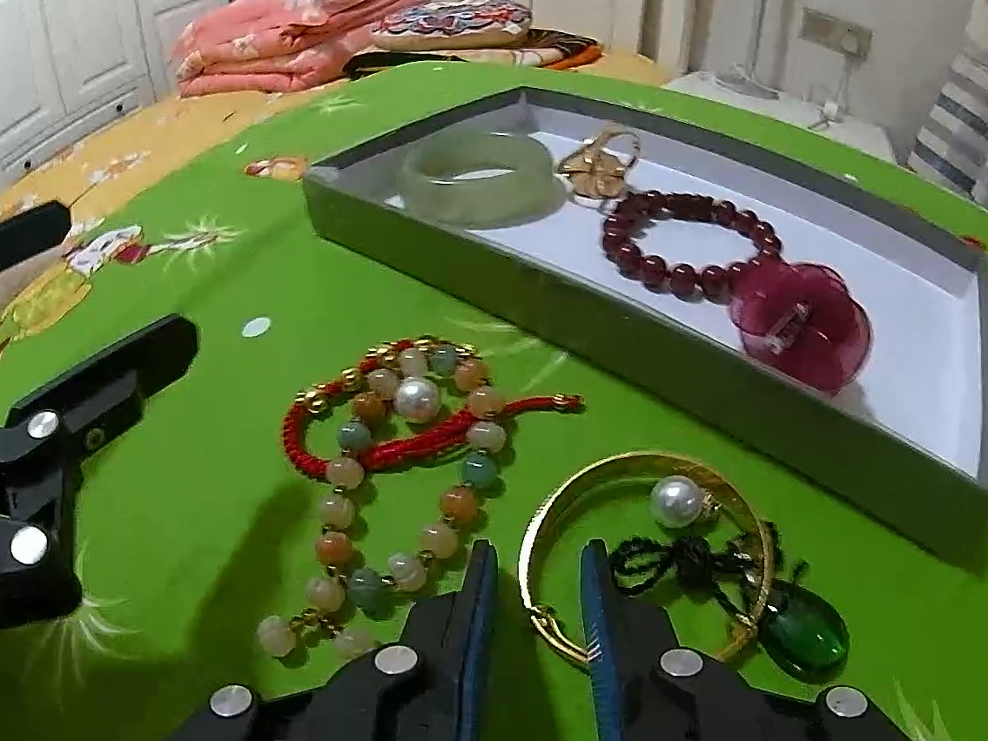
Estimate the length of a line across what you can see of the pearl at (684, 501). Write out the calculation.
Physical size ≈ 1.4 cm
Opposite edges: (650, 501), (704, 501)
Size in pixels = 704 - 650 = 54 px
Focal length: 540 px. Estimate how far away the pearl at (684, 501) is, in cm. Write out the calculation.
Distance = focal length · physical size / size in pixels = 540 · 1.4 / 54 = 14.0 cm
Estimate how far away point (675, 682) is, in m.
0.07
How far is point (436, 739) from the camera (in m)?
0.06
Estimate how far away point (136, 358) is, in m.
0.10
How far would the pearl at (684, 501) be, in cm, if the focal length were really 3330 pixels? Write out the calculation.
Distance = focal length · physical size / size in pixels = 3330 · 1.4 / 54 = 86.3 cm
